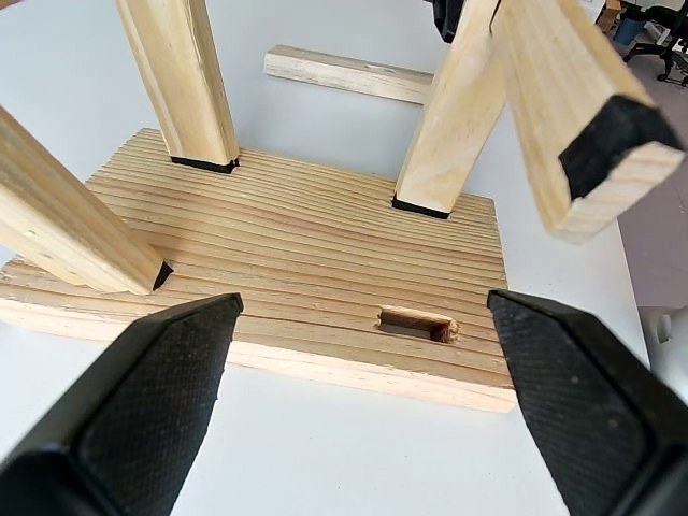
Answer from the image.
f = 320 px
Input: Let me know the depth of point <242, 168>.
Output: I'd estimate 8.0 in.
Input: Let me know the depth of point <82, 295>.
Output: I'd estimate 5.5 in.
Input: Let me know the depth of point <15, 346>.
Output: I'd estimate 5.5 in.
